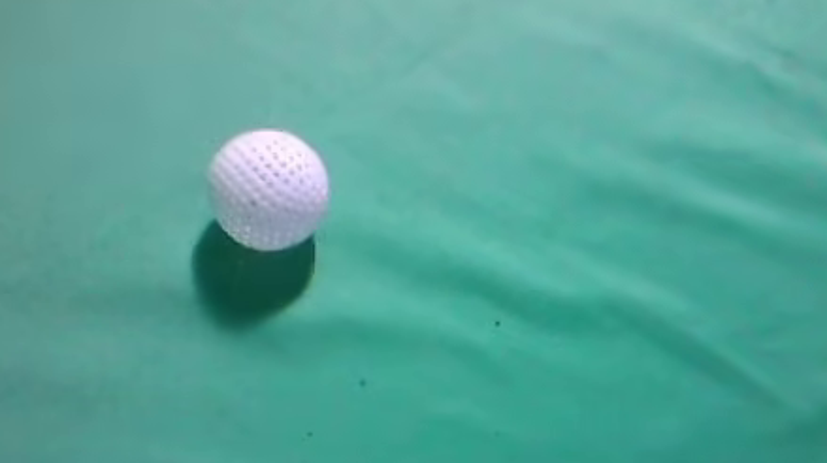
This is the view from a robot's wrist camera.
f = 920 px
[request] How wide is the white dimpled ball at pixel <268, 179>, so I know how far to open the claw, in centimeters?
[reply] 3.7 cm
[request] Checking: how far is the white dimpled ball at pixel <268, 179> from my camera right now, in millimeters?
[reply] 288 mm
